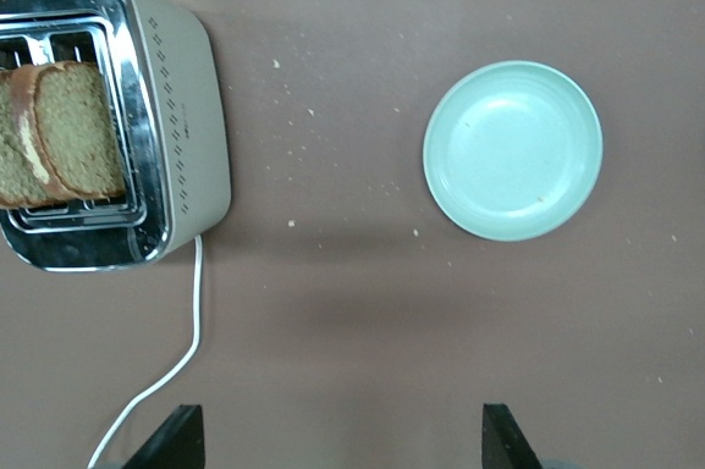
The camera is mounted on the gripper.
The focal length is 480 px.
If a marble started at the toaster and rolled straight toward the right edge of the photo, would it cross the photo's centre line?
Yes
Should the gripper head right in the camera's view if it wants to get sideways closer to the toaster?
No
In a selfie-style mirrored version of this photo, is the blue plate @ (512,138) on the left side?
Yes
